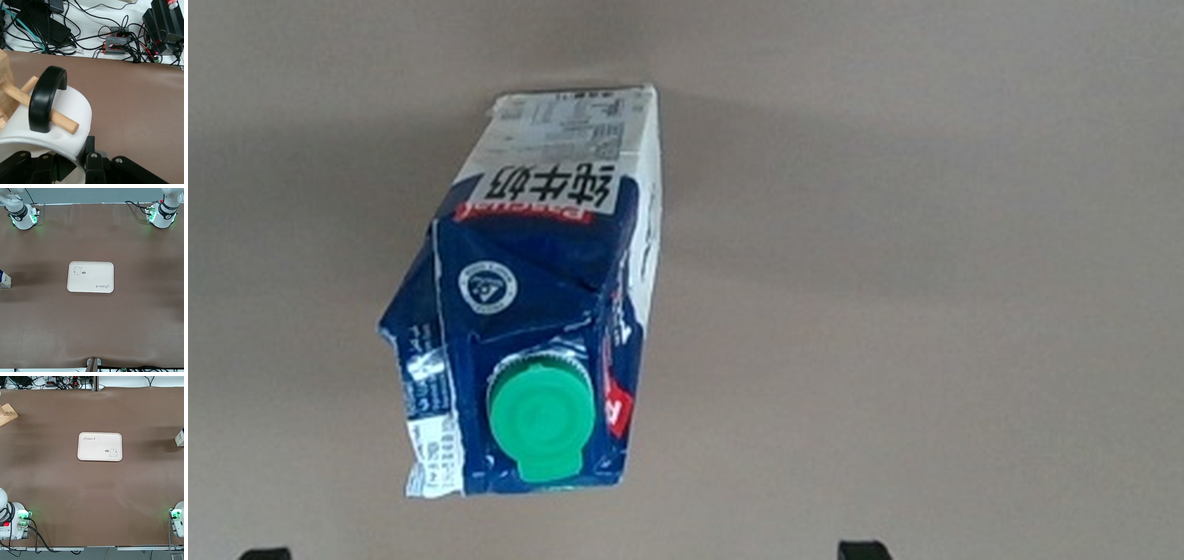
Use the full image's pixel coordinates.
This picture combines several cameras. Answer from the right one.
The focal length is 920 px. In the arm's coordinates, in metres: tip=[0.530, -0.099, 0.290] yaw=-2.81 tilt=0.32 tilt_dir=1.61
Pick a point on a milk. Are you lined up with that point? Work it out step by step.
Milk: at (537, 325)
Where the gripper would land: (637, 192)
Error right in the picture ≈ -0.024 m
Error up in the picture ≈ -0.013 m
Picture right, in the arm's axes = (cos(yaw), sin(yaw)) = (cos(-2.81), sin(-2.81)) = (-0.946, -0.326)
Picture up, in the arm's axes = (-sin(yaw), cos(yaw)) = (0.326, -0.946)
Move = error right * picture right + error up * picture up = -0.024 * (-0.946, -0.326) + (-0.013) * (0.326, -0.946) = (0.018, 0.020) m
Target = tip + move = (0.530, -0.099) + (0.018, 0.020) = (0.548, -0.079) m
Length of the move = sqrt(0.018^2 + 0.020^2) = 0.027 m
Lined up (within 0.02 m)? 0.027 >= 0.02, so no
